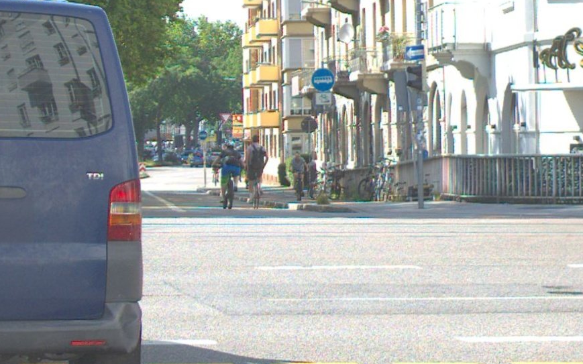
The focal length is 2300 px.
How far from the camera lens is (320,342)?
1442cm

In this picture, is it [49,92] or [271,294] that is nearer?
[49,92]

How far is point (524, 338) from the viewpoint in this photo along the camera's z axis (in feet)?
48.5

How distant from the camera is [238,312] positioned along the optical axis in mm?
16321

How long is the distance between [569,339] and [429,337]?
901mm

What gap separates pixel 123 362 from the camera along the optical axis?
32.7ft

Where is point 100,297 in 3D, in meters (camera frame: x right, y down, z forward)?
(-0.83, 0.50, 10.00)

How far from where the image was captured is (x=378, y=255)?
22.0 metres

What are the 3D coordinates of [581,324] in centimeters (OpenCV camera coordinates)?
(200, 98, 1591)

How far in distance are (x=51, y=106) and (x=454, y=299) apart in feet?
26.2

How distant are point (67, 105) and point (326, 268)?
10456 millimetres

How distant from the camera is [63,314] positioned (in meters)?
9.97

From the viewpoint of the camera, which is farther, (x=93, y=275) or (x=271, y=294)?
(x=271, y=294)

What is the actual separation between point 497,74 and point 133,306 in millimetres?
49845

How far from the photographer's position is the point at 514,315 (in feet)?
53.8

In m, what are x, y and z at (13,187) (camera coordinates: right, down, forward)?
(-1.20, 0.02, 9.90)

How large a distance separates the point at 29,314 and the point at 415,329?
5903 millimetres

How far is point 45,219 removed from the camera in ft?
32.6

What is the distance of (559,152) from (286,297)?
28.6m

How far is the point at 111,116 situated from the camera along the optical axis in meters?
10.0
